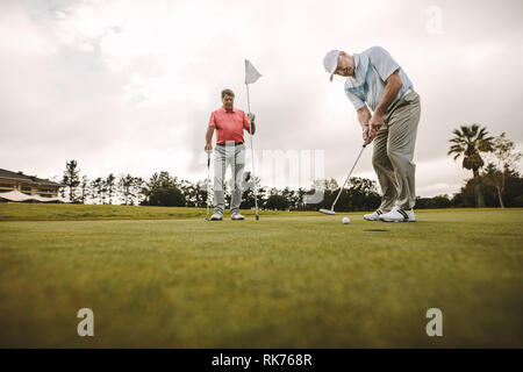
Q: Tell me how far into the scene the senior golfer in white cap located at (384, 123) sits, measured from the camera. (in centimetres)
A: 282.9
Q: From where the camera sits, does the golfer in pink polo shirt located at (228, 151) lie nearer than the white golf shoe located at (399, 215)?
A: No.
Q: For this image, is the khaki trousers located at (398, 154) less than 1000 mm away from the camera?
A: No.
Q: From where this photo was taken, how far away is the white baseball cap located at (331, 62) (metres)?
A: 2.687
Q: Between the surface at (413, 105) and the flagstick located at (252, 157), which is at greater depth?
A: flagstick located at (252, 157)
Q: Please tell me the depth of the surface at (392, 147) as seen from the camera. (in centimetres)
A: 264.6
